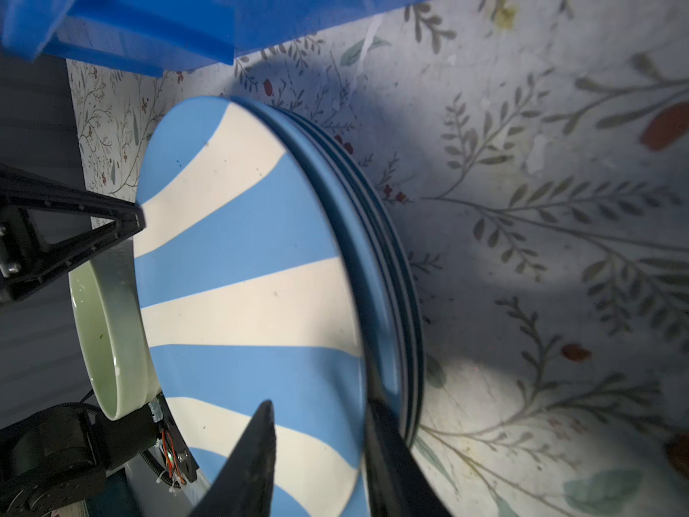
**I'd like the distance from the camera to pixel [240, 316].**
Roughly 143mm from the viewpoint.

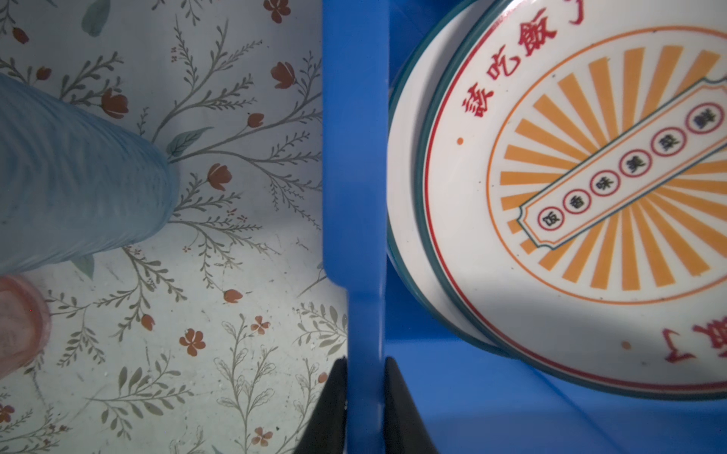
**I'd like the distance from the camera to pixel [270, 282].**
Roughly 175mm from the viewpoint.

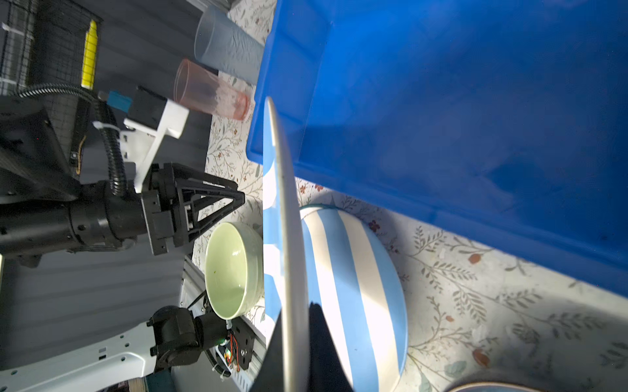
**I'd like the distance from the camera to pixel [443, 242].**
Roughly 222mm from the viewpoint.

